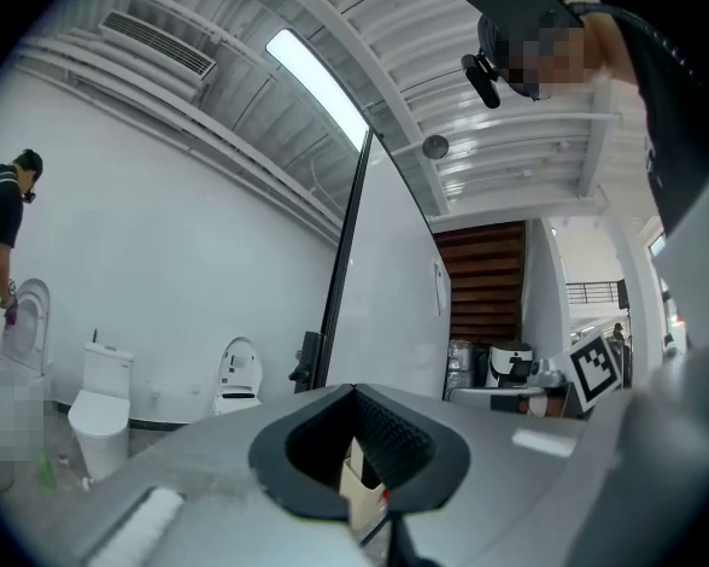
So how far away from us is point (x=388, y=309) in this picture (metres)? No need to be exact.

~0.42 m

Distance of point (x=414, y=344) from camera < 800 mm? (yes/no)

yes

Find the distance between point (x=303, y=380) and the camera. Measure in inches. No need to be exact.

~8 in

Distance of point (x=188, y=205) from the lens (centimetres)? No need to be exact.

~125 cm

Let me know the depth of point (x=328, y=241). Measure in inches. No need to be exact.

~110 in

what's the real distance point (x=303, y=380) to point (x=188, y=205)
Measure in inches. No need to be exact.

~78 in

